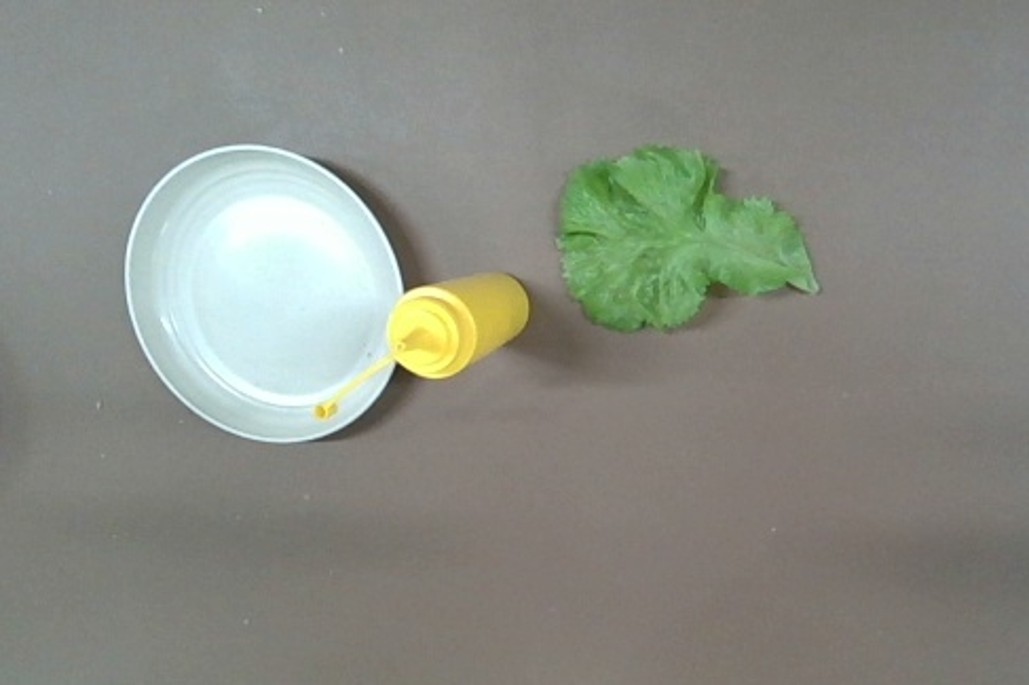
The true width of the green lettuce leaf is 5.7in.
The green lettuce leaf sits 20.4in from the camera.
Of the beige-white plate and the yellow squeeze bottle, the one with the larger depth is the beige-white plate.
